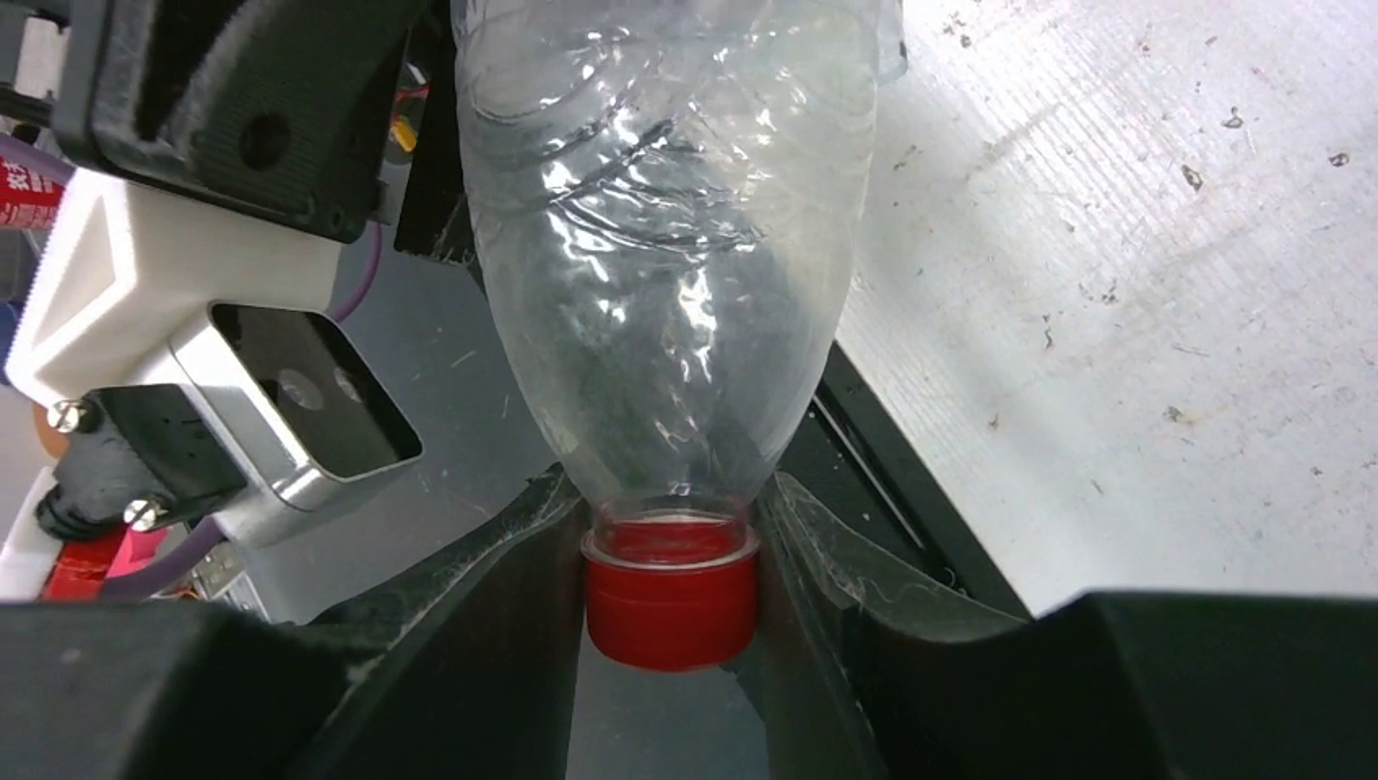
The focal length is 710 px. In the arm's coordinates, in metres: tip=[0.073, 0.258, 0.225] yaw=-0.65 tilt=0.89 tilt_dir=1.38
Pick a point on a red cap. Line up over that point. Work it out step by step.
Red cap: pixel (671, 618)
Spot straight below the gripper: (892, 385)
Offset right in the image ~ 0.020 m, ignoring height (the point only appears left of the landing spot because of the viewpoint)
Offset up in the image ~ -0.013 m
Image right, in the arm's axes = (cos(yaw), sin(yaw)) = (cos(-0.65), sin(-0.65)) = (0.796, -0.605)
Image up, in the arm's axes = (-sin(yaw), cos(yaw)) = (0.605, 0.796)
Move = offset right * image right + offset up * image up = 0.020 * (0.796, -0.605) + (-0.013) * (0.605, 0.796) = (0.008, -0.022) m
Target = tip + move = (0.073, 0.258) + (0.008, -0.022) = (0.081, 0.236) m
Length of the move = sqrt(0.008**2 + (-0.022)**2) = 0.023 m
Lined up already (within 0.02 m)? 0.023 >= 0.02, so no
